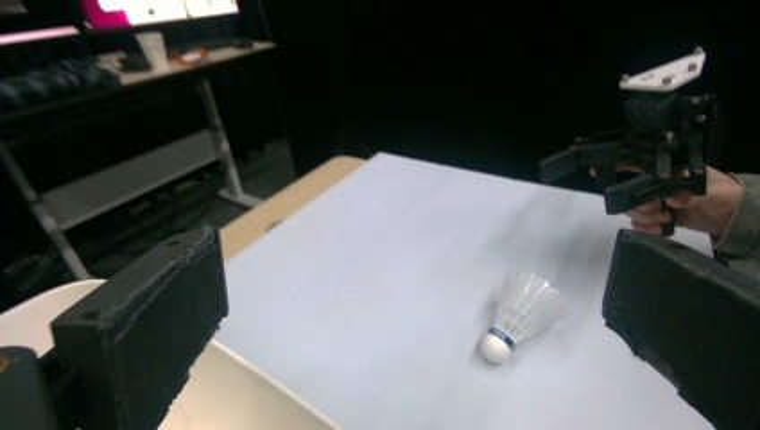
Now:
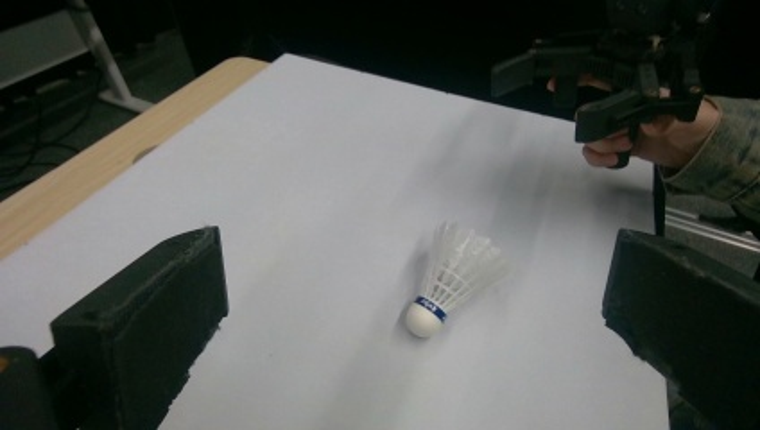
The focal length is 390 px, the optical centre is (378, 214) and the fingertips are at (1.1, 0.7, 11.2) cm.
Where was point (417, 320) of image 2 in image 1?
[490, 347]
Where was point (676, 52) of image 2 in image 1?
[687, 143]
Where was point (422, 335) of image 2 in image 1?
[494, 361]
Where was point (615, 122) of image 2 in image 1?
[637, 198]
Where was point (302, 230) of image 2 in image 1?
[393, 284]
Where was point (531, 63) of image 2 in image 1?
[573, 156]
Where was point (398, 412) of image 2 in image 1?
[474, 420]
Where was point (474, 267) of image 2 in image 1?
[536, 304]
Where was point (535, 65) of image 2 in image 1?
[576, 157]
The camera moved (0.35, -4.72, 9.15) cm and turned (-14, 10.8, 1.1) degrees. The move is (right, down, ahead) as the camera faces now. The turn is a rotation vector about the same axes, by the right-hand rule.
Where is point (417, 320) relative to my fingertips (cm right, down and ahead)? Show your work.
Same point in image 1: (490, 347)
Lens distortion: small
Without the rotation = (490, 347) rotated by (14, -10.8, -1.1) degrees = (411, 243)
Disparity in y = 243 - 320 = -77 px
Pixels from centre = 243 - 214 = 29 px
Depth = (focal length × move down - pixels from centre × move ahead) / disparity = (390 × (-4.72) - 29 × 9.15) / (-77) = (-1840.8 - 265.35) / (-77) = -2106.15 / (-77) = 27.4 cm
Right of the camera = (x - centre x) × depth / focal length = (417 - 378) × 27.4 / 390 = 2.7 cm
Down from the camera = (y - centre y) × depth / focal length = (320 - 214) × 27.4 / 390 = 7.4 cm
From the fingertips = (right, down, depth) - fingertips = (2.7, 7.4, 27.4) - (1.1, 0.7, 11.2) = (1.6, 6.7, 16.2) cm
If I closed now, would that point be between the fingertips? no
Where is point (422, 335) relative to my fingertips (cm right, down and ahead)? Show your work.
Same point in image 1: (494, 361)
Lens distortion: small
Without the rotation = (494, 361) rotated by (14, -10.8, -1.1) degrees = (415, 255)
Disparity in y = 255 - 335 = -80 px
Pixels from centre = 255 - 214 = 41 px
Depth = (focal length × move down - pixels from centre × move ahead) / disparity = (390 × (-4.72) - 41 × 9.15) / (-80) = (-1840.8 - 375.15) / (-80) = -2215.95 / (-80) = 27.7 cm
Right of the camera = (x - centre x) × depth / focal length = (422 - 378) × 27.7 / 390 = 3.1 cm
Down from the camera = (y - centre y) × depth / focal length = (335 - 214) × 27.7 / 390 = 8.6 cm
From the fingertips = (right, down, depth) - fingertips = (3.1, 8.6, 27.7) - (1.1, 0.7, 11.2) = (2.0, 7.9, 16.5) cm
If I closed now, would that point be between the fingertips? no
